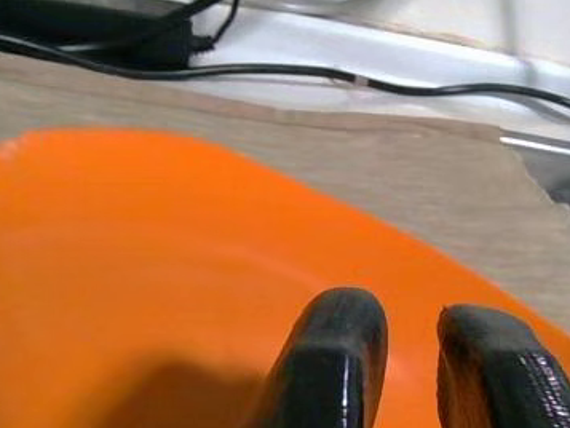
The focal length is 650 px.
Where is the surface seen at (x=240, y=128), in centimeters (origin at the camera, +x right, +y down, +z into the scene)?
(-2.1, -4.1, 32.1)

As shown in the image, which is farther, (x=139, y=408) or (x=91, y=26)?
(x=91, y=26)

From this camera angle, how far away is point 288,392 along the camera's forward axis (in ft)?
0.222

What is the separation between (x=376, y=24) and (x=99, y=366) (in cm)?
35.8

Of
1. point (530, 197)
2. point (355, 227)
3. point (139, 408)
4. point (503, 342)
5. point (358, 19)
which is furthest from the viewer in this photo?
point (358, 19)

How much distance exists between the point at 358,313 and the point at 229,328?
8.5 centimetres

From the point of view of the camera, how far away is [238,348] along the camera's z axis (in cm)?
16.0

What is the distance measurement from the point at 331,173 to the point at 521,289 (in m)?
0.106

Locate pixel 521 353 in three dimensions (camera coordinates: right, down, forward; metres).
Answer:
(0.028, 0.017, 0.073)

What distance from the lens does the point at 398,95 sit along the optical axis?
43.8cm

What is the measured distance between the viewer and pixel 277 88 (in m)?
0.405

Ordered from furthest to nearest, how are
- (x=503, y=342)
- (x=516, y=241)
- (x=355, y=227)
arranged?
(x=516, y=241), (x=355, y=227), (x=503, y=342)

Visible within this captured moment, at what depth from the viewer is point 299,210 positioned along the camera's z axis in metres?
0.220

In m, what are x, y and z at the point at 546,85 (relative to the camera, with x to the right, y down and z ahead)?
(0.190, -0.093, 0.459)

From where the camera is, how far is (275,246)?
0.679 ft

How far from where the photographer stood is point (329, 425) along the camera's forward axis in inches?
2.46

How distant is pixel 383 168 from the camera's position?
0.306 meters

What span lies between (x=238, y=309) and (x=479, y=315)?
0.319ft

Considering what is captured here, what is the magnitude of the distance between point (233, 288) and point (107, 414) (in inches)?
2.23

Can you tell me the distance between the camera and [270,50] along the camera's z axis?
43.4 cm

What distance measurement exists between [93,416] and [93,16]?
0.284 metres

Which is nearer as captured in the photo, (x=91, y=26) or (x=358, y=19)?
(x=91, y=26)
